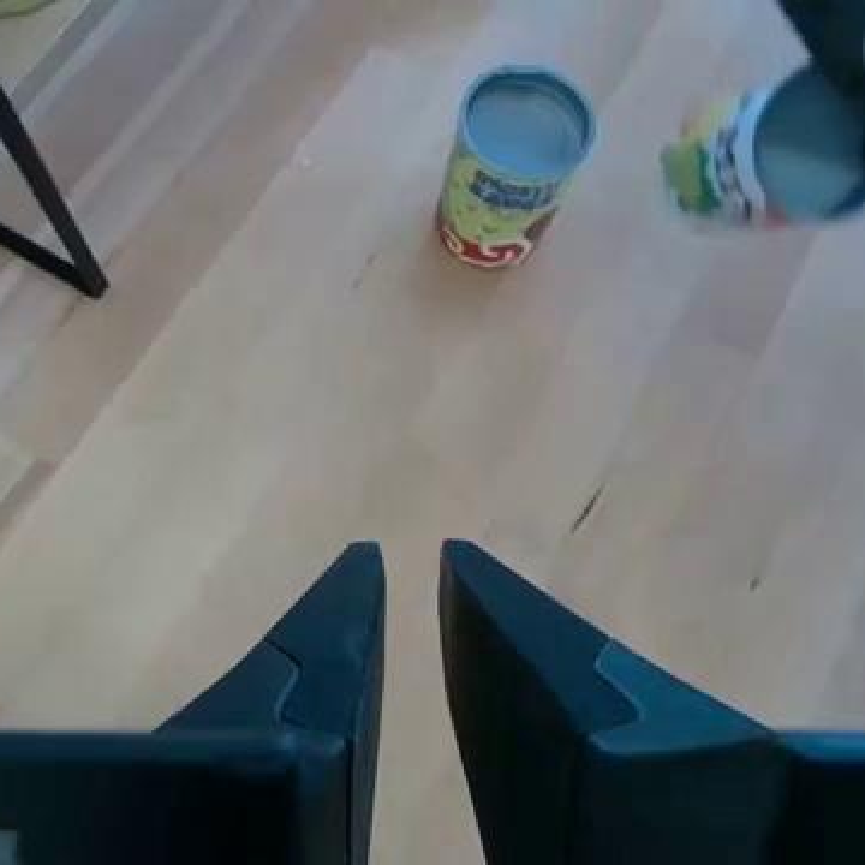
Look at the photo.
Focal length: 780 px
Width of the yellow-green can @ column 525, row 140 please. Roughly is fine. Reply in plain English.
In reality, the yellow-green can @ column 525, row 140 is 58 mm wide.
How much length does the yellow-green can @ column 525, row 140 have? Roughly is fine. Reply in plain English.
A ruler laid along the yellow-green can @ column 525, row 140 would read about 100 mm.
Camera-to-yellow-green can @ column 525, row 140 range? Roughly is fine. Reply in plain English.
The camera depth at the yellow-green can @ column 525, row 140 is 363 mm.
